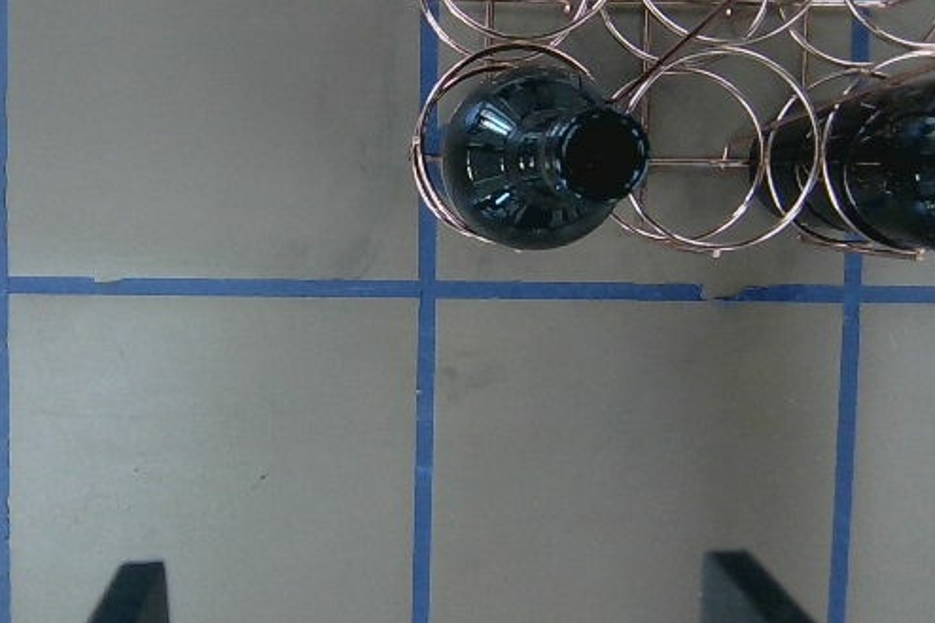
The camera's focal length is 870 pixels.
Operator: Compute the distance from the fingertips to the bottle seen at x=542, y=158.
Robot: 13.3cm
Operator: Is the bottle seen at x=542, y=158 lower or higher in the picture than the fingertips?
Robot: higher
